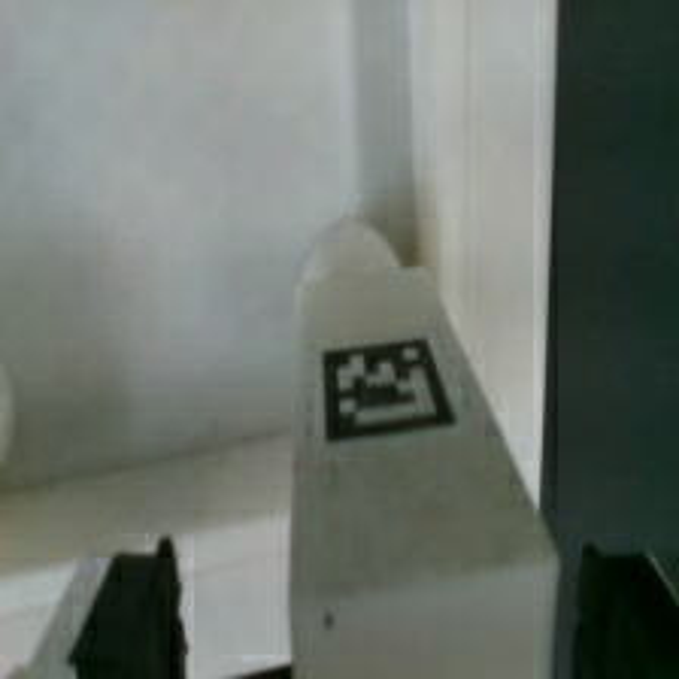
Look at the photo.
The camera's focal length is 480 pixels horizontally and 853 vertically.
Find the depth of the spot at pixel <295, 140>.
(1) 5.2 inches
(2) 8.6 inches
(1) 5.2 inches
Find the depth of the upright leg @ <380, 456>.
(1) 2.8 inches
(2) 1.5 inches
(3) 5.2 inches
(1) 2.8 inches
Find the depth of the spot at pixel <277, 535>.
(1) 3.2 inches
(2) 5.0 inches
(2) 5.0 inches
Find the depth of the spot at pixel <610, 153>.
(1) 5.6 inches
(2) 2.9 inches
(1) 5.6 inches
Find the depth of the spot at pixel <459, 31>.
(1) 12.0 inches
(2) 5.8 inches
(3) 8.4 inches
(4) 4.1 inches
(4) 4.1 inches
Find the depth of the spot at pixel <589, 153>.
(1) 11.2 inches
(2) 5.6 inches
(2) 5.6 inches
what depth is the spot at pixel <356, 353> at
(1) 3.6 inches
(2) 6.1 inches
(1) 3.6 inches
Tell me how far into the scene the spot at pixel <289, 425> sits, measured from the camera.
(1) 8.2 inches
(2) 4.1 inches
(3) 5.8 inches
(3) 5.8 inches
